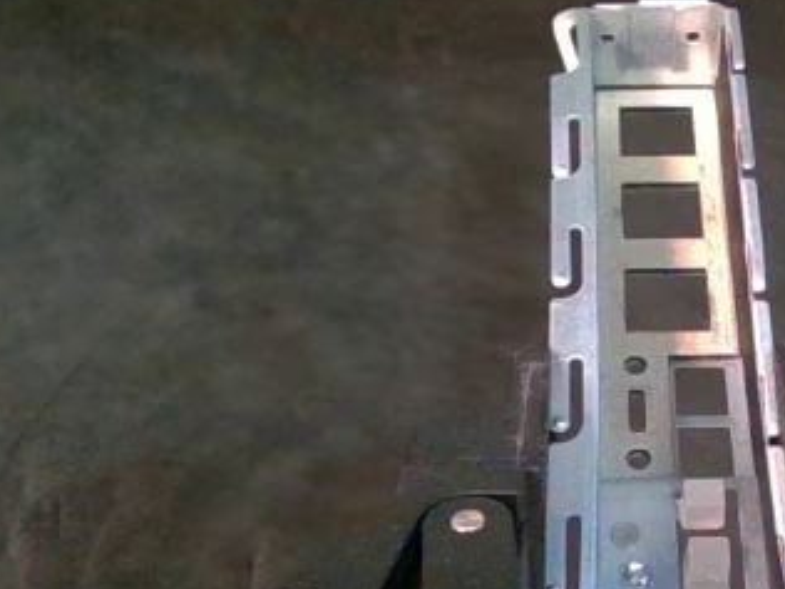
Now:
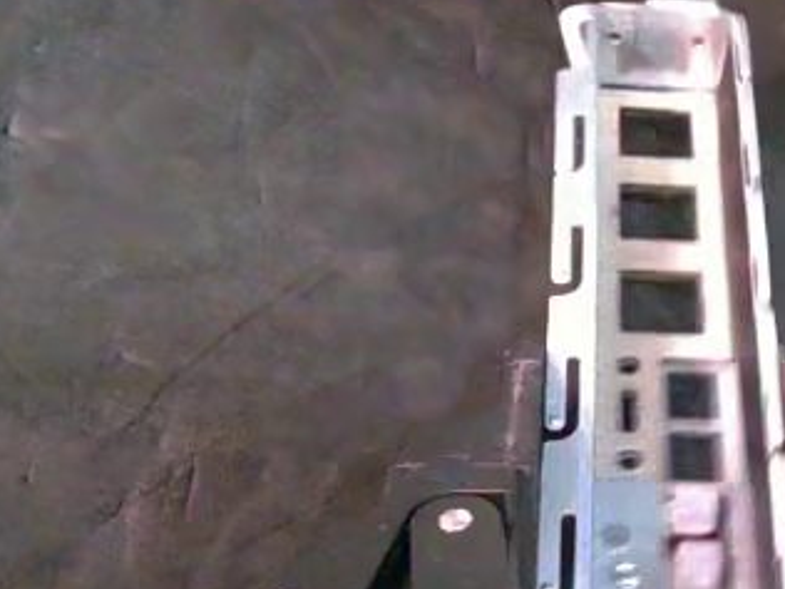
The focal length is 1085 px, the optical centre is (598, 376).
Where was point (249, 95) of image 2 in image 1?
[33, 186]
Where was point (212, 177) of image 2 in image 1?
[17, 264]
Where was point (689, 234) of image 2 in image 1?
moved
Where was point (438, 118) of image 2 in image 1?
[206, 162]
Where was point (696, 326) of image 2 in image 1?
moved
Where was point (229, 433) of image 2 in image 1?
[82, 467]
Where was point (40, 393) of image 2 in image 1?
out of view
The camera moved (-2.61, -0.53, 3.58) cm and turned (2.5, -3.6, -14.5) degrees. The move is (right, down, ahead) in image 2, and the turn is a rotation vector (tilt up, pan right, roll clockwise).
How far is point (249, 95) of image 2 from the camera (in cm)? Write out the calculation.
In image 1: (33, 186)
Lens distortion: small
Without the rotation = (33, 186) rotated by (-2.5, 3.6, 14.5) degrees = (177, 117)
Shift in x = 177 - 249 = -72 px
Pixels from centre = 177 - 598 = -421 px
Depth = (focal length * move right - pixels from centre * move ahead) / shift = (1085 * (-2.61) - (-421) * 3.58) / (-72) = (-2831.85 - (-1507.18)) / (-72) = -1324.67 / (-72) = 18.4 cm
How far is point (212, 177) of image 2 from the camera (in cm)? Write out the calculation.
In image 1: (17, 264)
Lens distortion: small
Without the rotation = (17, 264) rotated by (-2.5, 3.6, 14.5) degrees = (143, 186)
Shift in x = 143 - 212 = -69 px
Pixels from centre = 143 - 598 = -455 px
Depth = (focal length * move right - pixels from centre * move ahead) / shift = (1085 * (-2.61) - (-455) * 3.58) / (-69) = (-2831.85 - (-1628.9)) / (-69) = -1202.95 / (-69) = 17.4 cm
